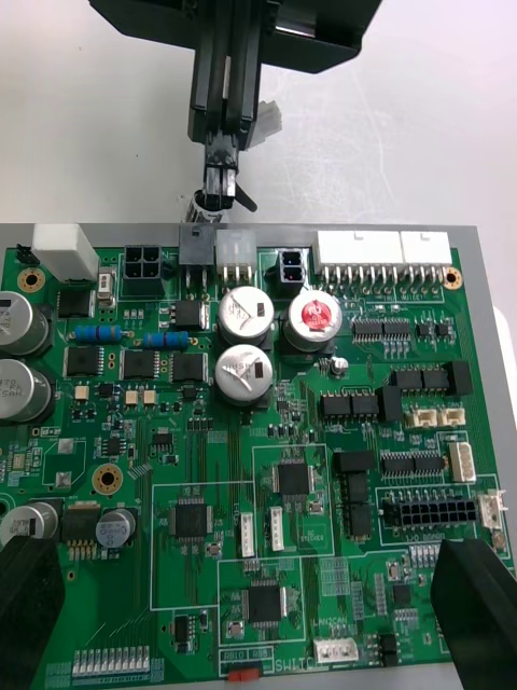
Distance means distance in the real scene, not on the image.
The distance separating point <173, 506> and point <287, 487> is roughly 3.6cm.
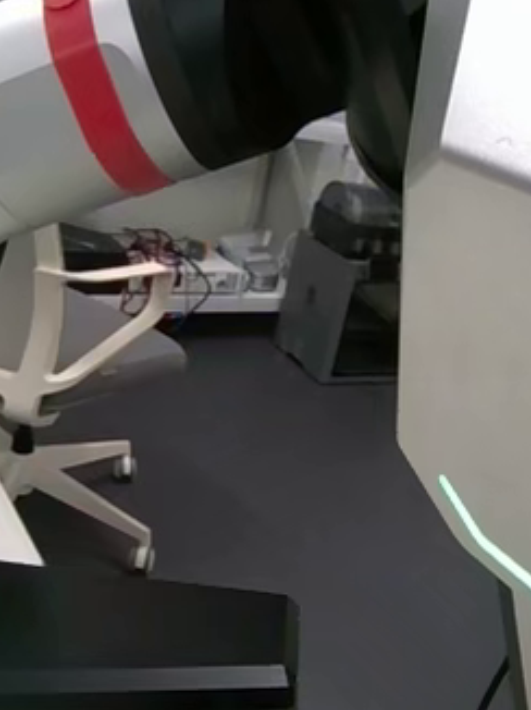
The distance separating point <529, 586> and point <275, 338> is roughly 366.0cm.
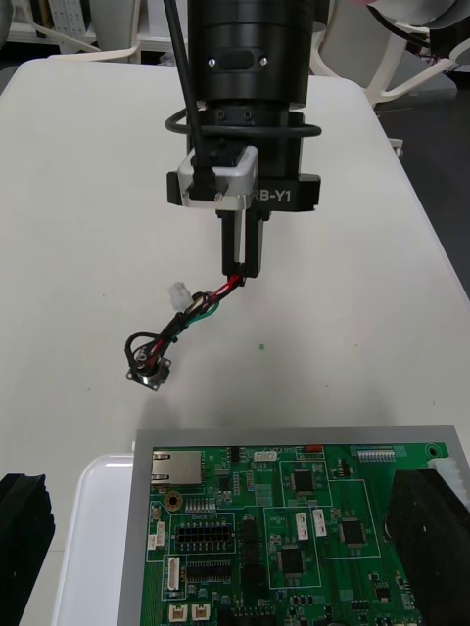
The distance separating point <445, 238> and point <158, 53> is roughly 193.3cm.
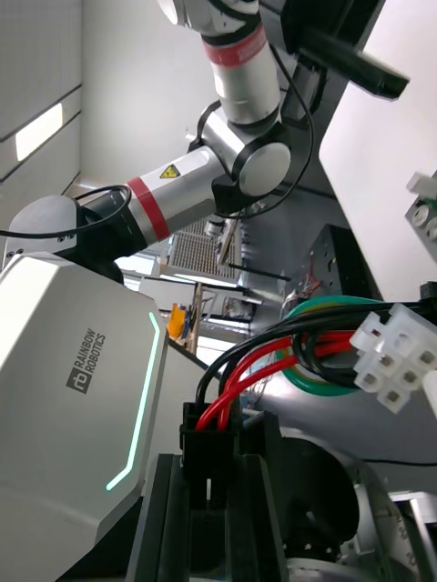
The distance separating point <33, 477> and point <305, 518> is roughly 30.6cm.
